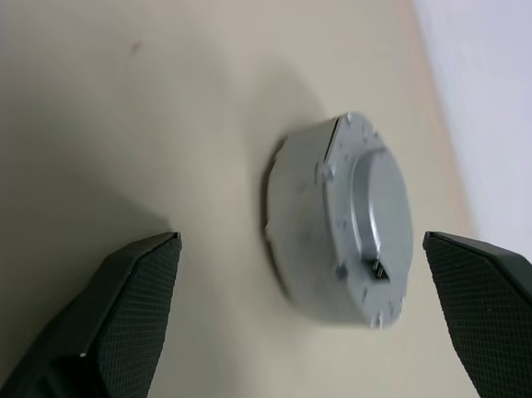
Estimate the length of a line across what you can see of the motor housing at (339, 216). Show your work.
Real span ≈ 7.8 cm
Opposite edges: (336, 322), (343, 114)
Apparent span = √((343 - 336)² + (322 - 114)²) = 208 px
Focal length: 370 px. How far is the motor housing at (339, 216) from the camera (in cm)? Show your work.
Distance = focal length × real span / apparent span = 370 × 7.8 / 208 = 13.9 cm
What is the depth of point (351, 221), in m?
0.128
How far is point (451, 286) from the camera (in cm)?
8.9
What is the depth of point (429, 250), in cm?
10.2
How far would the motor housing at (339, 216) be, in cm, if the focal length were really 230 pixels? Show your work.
Distance = focal length × real span / apparent span = 230 × 7.8 / 208 = 8.6 cm
